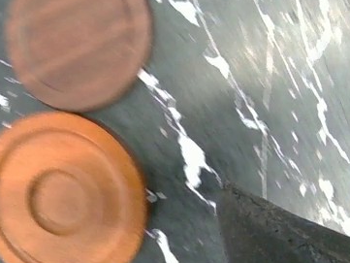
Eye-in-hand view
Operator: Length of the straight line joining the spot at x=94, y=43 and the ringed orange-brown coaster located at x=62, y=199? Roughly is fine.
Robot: About 9 cm.
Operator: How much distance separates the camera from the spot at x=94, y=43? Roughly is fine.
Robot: About 24 cm.
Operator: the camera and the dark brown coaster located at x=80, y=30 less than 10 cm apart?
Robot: No.
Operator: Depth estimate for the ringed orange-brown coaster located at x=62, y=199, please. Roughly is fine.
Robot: About 24 cm.
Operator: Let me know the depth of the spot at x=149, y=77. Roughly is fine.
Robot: About 24 cm.
